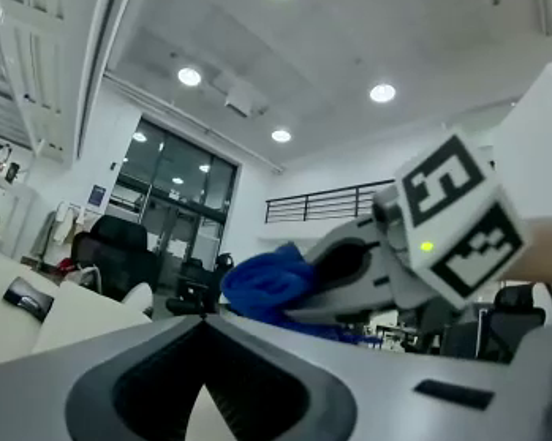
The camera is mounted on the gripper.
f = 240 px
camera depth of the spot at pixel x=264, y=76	5.23 meters
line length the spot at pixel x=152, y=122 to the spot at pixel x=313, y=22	4.49 meters
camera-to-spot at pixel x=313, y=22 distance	3.95 meters
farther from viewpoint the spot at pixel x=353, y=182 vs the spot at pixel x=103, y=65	the spot at pixel x=353, y=182
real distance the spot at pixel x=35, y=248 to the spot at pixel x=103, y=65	4.04 meters
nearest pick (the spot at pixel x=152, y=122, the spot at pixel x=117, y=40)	the spot at pixel x=117, y=40
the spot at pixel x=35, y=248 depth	3.14 meters
